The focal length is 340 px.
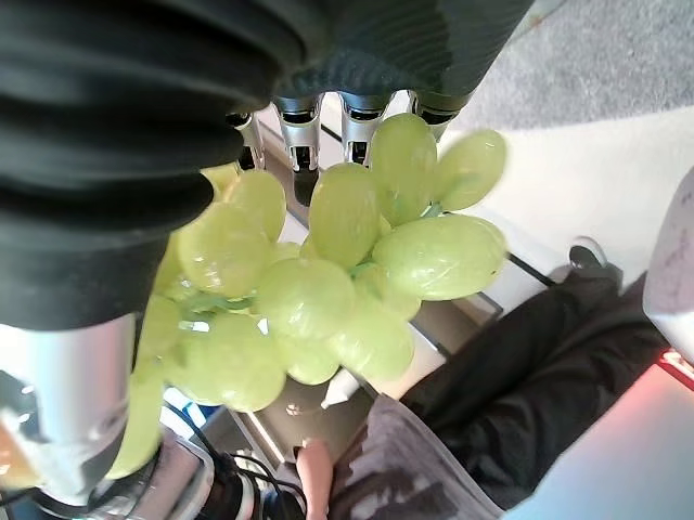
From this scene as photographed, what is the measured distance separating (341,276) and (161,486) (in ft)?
0.779

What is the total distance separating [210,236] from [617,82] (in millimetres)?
983

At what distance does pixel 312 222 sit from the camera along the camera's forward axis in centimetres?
9.9

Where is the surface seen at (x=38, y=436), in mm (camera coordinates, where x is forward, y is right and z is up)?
(77, -65, -36)

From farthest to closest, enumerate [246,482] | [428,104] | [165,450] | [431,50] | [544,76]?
1. [544,76]
2. [246,482]
3. [165,450]
4. [428,104]
5. [431,50]

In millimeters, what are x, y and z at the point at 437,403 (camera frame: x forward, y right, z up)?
(909, 282, -333)

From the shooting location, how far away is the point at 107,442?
0.297 ft

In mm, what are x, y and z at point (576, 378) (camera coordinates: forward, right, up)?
(863, 613, -253)

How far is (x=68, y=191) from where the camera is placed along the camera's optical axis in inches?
1.99

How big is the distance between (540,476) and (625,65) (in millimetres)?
897

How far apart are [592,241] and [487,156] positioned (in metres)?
1.240

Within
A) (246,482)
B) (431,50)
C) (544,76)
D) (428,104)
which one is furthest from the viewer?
(544,76)

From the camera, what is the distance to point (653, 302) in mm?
259

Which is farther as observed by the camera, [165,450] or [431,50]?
[165,450]

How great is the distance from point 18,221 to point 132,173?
0.019 meters

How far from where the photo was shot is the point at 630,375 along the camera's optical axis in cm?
85.8

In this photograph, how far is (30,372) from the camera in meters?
0.067

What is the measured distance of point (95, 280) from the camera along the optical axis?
0.061 metres

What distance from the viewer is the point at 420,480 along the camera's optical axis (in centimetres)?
71.7

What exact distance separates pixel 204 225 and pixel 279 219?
0.033m

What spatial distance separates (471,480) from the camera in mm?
738

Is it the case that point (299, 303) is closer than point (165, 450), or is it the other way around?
point (299, 303)

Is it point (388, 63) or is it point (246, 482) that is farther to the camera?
point (246, 482)
